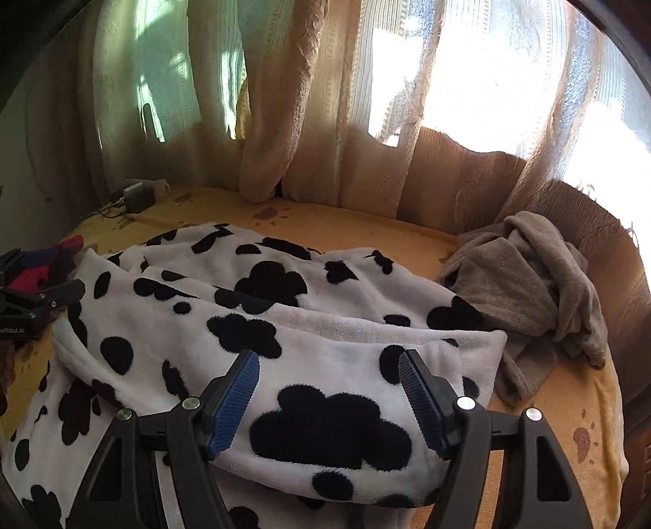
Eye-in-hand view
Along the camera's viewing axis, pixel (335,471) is 0.107 meters out.
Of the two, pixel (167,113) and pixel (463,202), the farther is pixel (167,113).
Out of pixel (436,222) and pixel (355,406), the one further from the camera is pixel (436,222).
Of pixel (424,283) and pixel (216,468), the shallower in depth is pixel (216,468).
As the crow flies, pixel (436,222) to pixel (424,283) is 0.160 meters.
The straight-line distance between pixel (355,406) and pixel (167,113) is 0.617 meters.
